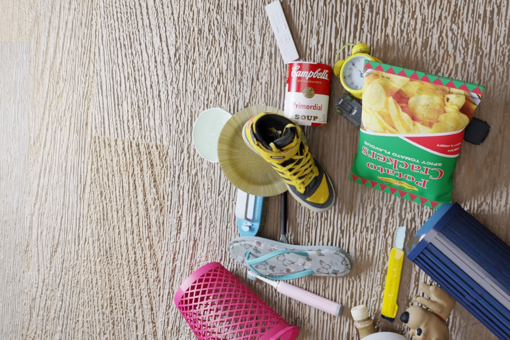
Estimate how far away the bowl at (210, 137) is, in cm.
100.1
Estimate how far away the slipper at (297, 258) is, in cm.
94.8
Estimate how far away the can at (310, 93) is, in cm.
90.0
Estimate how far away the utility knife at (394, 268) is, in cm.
88.5
